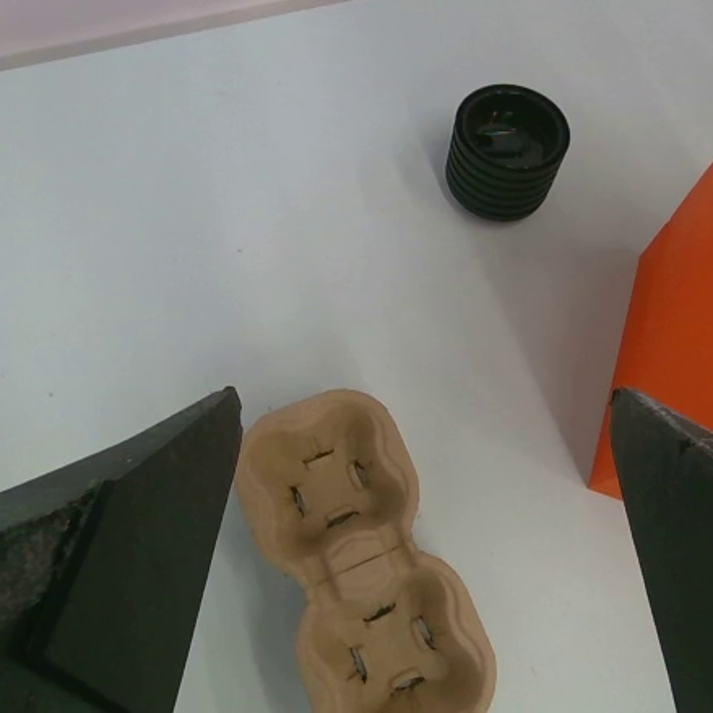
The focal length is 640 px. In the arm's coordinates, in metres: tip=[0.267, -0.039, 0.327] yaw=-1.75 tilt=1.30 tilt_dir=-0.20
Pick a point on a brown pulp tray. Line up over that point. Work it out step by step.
Brown pulp tray: at (393, 640)
Where the gripper would land: (400, 527)
Gap right in the picture ≈ -0.003 m
Gap up in the picture ≈ -0.064 m
Picture right, in the arm's axes = (cos(yaw), sin(yaw)) = (cos(-1.75), sin(-1.75)) = (-0.178, -0.984)
Picture up, in the arm's axes = (-sin(yaw), cos(yaw)) = (0.984, -0.178)
Move = gap right · picture right + gap up · picture up = -0.003 · (-0.178, -0.984) + (-0.064) · (0.984, -0.178) = (-0.062, 0.014) m
Target = tip + move = (0.267, -0.039) + (-0.062, 0.014) = (0.205, -0.025) m
Distance to move = √((-0.062)² + 0.014²) = 0.064 m
Lined up before the move (within 0.02 m)? 0.064 ≥ 0.02, so no
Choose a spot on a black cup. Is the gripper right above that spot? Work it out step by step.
Black cup: at (509, 145)
Where the gripper would land: (400, 527)
Gap right in the picture ≈ 0.084 m
Gap up in the picture ≈ 0.293 m
Picture right, in the arm's axes = (cos(yaw), sin(yaw)) = (cos(-1.75), sin(-1.75)) = (-0.178, -0.984)
Picture up, in the arm's axes = (-sin(yaw), cos(yaw)) = (0.984, -0.178)
Move = gap right · picture right + gap up · picture up = 0.084 · (-0.178, -0.984) + 0.293 · (0.984, -0.178) = (0.273, -0.135) m
Target = tip + move = (0.267, -0.039) + (0.273, -0.135) = (0.540, -0.174) m
Distance to move = √(0.273² + (-0.135)²) = 0.305 m
Lined up (within 0.02 m)? 0.305 ≥ 0.02, so no
